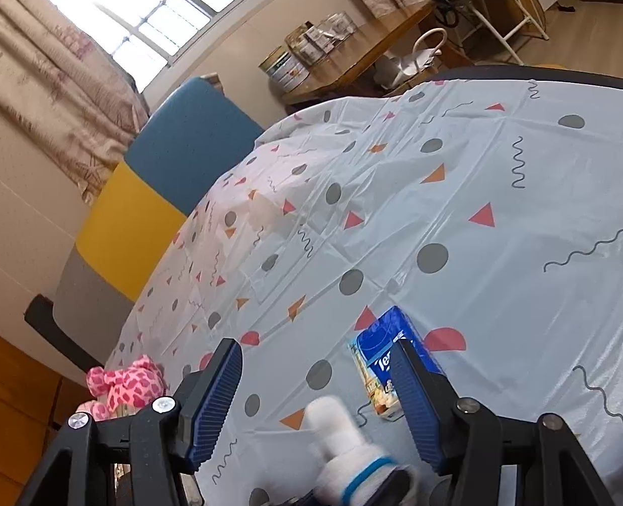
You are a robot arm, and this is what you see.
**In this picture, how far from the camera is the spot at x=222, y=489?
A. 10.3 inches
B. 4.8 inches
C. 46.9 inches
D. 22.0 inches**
A

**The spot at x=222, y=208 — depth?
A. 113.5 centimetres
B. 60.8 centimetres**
B

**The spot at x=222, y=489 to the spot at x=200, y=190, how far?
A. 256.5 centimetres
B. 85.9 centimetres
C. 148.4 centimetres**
B

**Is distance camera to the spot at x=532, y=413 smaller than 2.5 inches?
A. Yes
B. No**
B

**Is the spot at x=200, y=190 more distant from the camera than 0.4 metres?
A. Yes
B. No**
A

